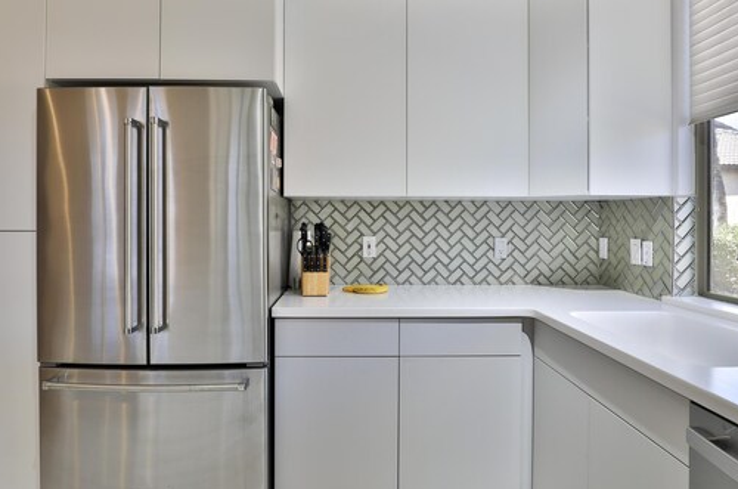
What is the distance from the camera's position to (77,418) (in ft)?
6.47

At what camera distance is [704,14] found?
79.2 inches

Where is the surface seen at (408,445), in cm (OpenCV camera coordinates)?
(16, 82, 214)

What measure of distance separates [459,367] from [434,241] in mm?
781

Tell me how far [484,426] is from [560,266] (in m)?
1.03

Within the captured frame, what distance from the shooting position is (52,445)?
1988 mm

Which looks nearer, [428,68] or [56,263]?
[56,263]

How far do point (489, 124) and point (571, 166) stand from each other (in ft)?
1.35

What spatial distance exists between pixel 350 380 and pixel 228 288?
626 mm

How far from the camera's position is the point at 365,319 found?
6.91 feet

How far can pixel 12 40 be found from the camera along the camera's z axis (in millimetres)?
1968

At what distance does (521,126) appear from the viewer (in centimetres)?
237

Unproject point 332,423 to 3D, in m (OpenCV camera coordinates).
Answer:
(-0.15, 0.73, 2.12)

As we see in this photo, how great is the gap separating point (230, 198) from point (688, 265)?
1908 millimetres

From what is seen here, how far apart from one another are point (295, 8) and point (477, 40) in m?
0.85

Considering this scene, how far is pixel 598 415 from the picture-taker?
5.38 ft

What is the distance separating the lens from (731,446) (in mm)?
1086

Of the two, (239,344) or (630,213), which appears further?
(630,213)

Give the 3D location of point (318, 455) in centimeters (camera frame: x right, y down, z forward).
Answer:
(-21, 86, 213)

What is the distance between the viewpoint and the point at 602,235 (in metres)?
2.74

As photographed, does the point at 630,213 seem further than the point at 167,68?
Yes
